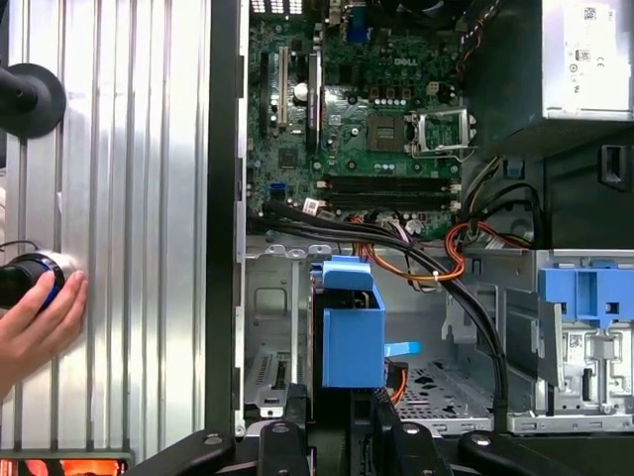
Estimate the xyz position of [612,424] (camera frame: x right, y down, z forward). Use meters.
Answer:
(0.229, 0.141, 0.301)

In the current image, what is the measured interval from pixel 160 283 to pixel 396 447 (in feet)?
1.320

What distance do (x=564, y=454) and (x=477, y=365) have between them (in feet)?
0.368

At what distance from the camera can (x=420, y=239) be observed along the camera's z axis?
1.453 feet

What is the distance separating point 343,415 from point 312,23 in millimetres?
434

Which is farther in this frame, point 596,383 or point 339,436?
point 596,383

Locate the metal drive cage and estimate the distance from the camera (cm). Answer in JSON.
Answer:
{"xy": [272, 328], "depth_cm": 44.8}

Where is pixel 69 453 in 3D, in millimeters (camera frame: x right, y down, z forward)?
(-280, 238, 438)

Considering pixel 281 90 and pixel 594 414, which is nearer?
pixel 594 414

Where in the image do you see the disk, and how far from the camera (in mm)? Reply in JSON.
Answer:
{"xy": [352, 338], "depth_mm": 120}

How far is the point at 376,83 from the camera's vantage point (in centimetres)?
44.4

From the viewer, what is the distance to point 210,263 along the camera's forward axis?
0.277 meters

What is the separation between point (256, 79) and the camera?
43.6 cm

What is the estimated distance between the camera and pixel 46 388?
44.0 centimetres

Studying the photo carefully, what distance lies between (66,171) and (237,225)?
0.287 meters

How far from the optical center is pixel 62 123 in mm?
444

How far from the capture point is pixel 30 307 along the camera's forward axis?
0.384 m

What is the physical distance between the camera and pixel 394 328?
1.502ft
